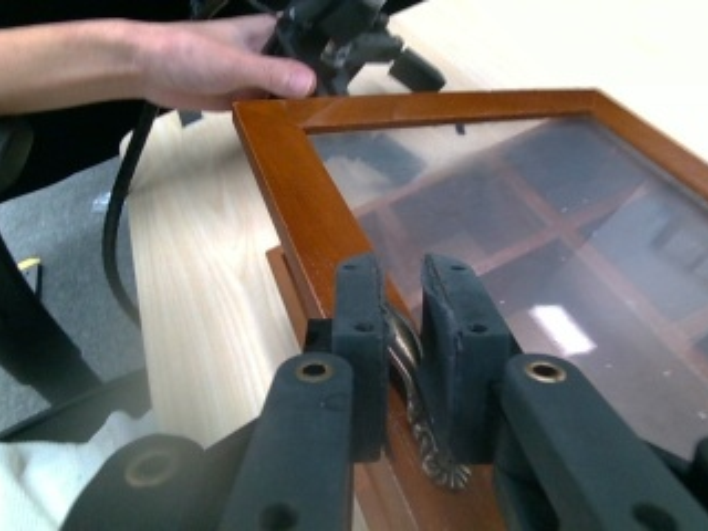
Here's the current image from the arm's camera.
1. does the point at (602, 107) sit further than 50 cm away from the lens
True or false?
false
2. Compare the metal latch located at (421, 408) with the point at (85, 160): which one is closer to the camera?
Closer: the metal latch located at (421, 408)
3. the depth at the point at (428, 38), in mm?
The camera is 439 mm from the point at (428, 38).
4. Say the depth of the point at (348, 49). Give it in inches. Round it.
12 in or so.
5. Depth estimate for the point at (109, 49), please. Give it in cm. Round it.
Maybe 31 cm.
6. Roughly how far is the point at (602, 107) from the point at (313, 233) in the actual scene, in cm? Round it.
approx 22 cm
